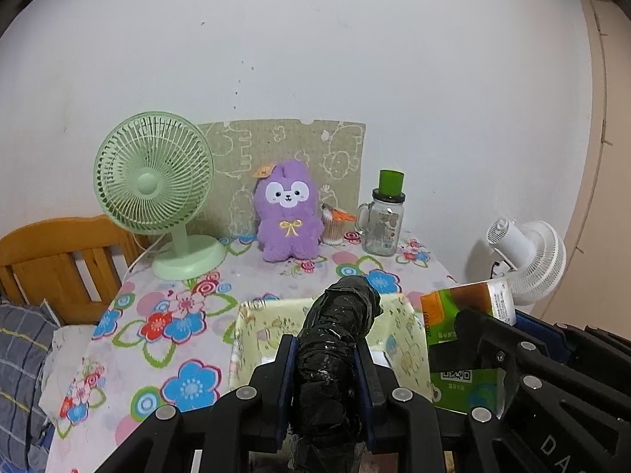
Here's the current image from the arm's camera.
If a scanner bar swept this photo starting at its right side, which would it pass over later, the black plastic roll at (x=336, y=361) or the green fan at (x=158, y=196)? the green fan
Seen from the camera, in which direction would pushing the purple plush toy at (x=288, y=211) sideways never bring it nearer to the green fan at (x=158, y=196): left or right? right
